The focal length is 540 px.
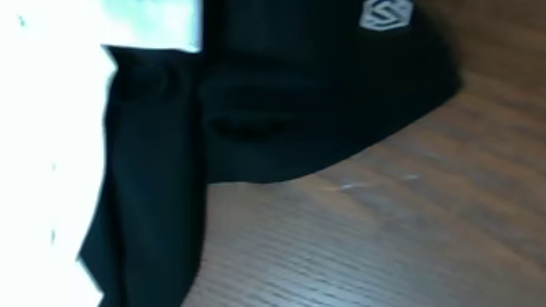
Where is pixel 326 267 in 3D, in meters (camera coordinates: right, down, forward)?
(0.023, 0.049, 0.229)

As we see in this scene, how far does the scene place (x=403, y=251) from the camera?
8.66 inches

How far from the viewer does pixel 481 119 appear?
211 millimetres

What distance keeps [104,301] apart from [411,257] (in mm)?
136

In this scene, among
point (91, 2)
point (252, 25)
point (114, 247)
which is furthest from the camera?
point (114, 247)

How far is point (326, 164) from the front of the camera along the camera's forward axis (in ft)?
0.722

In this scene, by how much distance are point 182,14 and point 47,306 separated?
0.144 meters

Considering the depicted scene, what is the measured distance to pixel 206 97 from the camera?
0.720 ft

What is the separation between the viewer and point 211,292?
243mm

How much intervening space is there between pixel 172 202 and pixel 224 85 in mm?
55

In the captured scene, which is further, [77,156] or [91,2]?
[77,156]

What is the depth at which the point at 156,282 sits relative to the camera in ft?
0.789

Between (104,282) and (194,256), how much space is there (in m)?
0.042

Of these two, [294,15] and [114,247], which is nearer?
[294,15]

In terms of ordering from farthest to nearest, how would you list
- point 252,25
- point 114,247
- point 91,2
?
point 114,247 → point 252,25 → point 91,2

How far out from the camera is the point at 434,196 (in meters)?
0.216

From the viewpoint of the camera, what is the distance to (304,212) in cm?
23.1

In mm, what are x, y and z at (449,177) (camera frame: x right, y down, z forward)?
(72, 10, 214)

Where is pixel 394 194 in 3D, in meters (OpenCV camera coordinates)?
(0.050, 0.017, 0.220)

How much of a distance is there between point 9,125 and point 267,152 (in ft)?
0.354

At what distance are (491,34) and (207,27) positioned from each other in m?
0.112

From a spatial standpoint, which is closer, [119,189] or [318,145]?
[318,145]

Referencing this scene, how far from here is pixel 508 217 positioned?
0.684 ft
